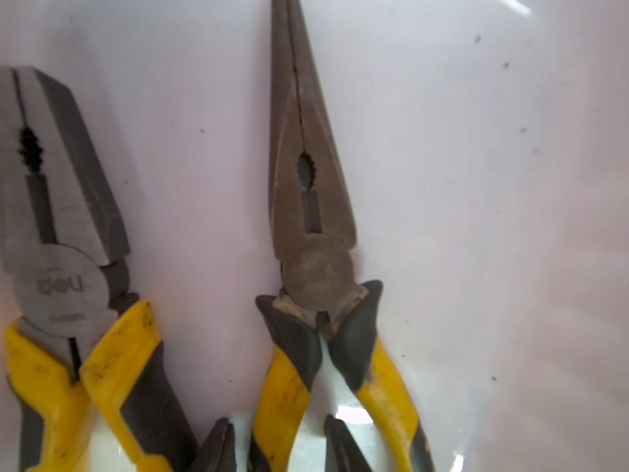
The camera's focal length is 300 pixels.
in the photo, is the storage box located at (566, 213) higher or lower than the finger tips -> Higher
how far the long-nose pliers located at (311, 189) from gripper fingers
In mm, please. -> Approximately 70mm
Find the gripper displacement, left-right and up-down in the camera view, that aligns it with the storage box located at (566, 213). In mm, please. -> 79mm to the right, then 60mm up
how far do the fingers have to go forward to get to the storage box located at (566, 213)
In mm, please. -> Approximately 19mm
